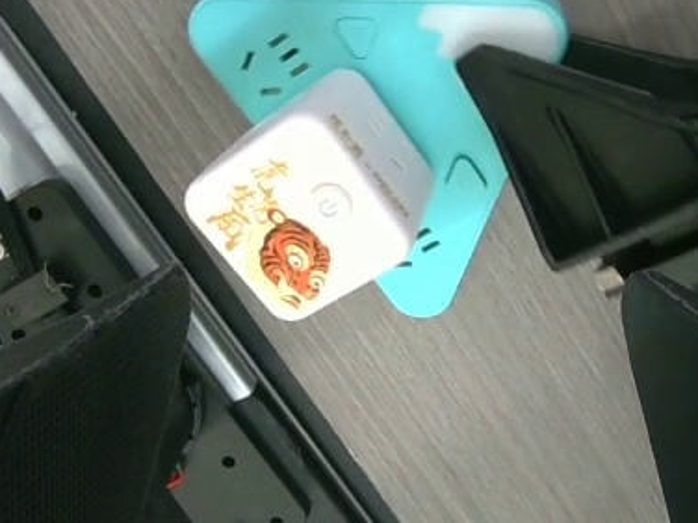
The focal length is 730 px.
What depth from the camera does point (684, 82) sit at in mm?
247

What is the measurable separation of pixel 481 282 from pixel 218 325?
0.396 feet

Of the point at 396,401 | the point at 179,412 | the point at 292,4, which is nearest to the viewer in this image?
the point at 292,4

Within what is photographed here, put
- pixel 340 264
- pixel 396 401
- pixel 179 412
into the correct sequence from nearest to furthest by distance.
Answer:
pixel 340 264, pixel 179 412, pixel 396 401

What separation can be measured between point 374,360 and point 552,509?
0.122 m

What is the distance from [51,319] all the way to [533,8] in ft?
0.792

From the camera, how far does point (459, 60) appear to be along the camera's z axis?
24.5 cm

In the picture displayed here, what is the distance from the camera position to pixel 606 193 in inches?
8.90

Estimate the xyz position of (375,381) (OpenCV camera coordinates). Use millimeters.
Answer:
(13, 55, 345)

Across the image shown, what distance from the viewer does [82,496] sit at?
0.112 metres

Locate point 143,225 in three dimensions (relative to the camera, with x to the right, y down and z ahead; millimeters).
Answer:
(-88, -16, 328)

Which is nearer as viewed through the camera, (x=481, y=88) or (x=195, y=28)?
(x=481, y=88)

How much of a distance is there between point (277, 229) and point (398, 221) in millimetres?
37

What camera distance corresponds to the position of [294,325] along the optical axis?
1.108 feet

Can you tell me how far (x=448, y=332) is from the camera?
33.5cm

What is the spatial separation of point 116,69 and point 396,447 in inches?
8.36

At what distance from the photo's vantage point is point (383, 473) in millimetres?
363

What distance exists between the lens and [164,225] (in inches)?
12.88

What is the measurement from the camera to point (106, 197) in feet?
1.055

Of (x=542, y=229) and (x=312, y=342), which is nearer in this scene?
(x=542, y=229)

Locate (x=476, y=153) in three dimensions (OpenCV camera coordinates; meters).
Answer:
(0.047, -0.040, 0.265)

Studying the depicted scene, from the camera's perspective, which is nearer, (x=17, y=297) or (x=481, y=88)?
(x=481, y=88)

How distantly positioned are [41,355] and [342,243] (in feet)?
0.412
